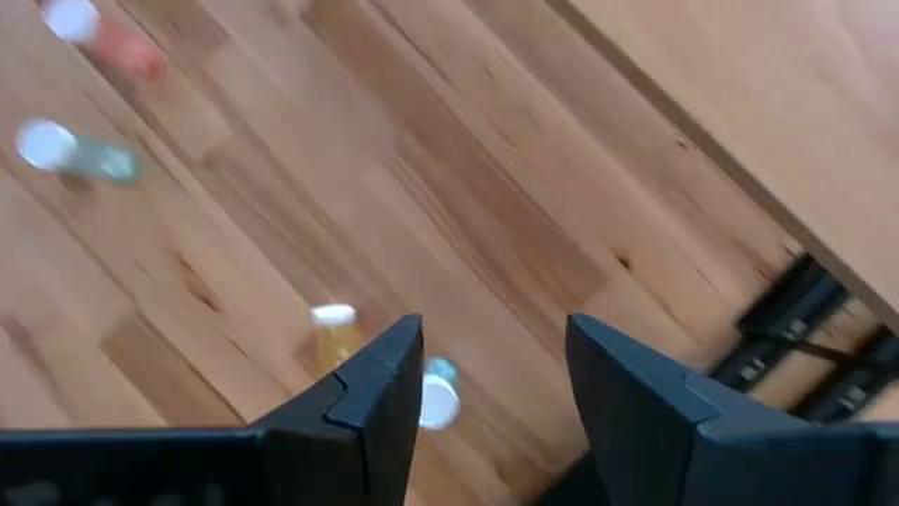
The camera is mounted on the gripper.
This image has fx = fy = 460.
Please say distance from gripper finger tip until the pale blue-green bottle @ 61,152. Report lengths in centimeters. 29.8 cm
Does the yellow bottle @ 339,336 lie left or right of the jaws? left
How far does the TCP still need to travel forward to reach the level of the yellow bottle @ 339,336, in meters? 0.183 m
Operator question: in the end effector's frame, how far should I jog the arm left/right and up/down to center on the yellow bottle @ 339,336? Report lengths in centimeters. 9.5 cm to the left, then 11.1 cm down
